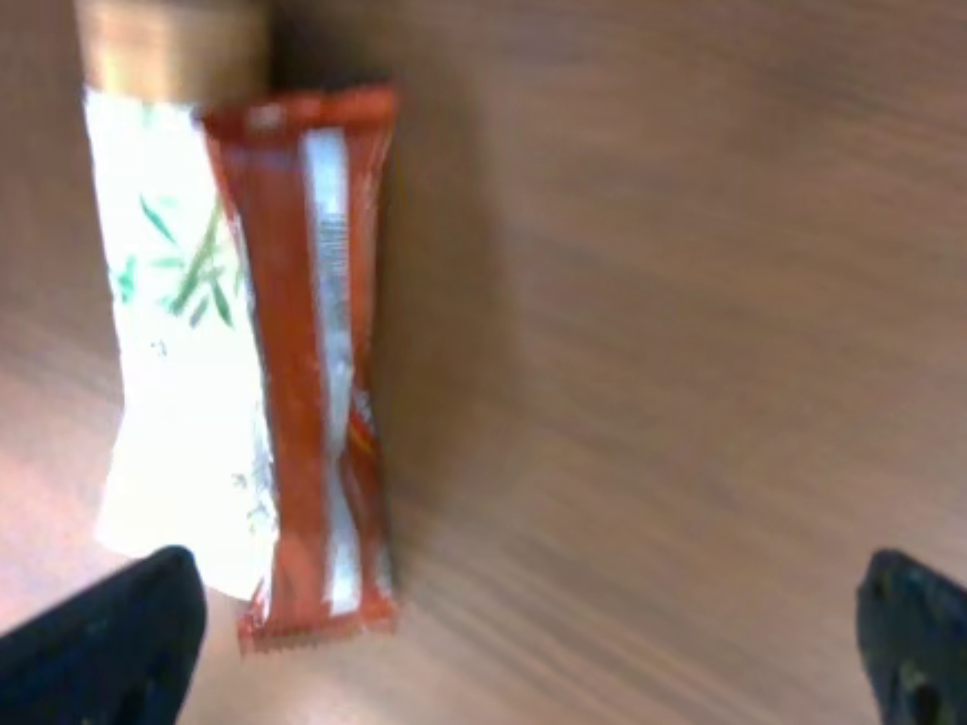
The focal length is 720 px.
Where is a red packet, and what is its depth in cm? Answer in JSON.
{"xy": [298, 145], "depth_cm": 19.8}
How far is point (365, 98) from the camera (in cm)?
20.4
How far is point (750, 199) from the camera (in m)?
0.167
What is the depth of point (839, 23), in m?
0.151
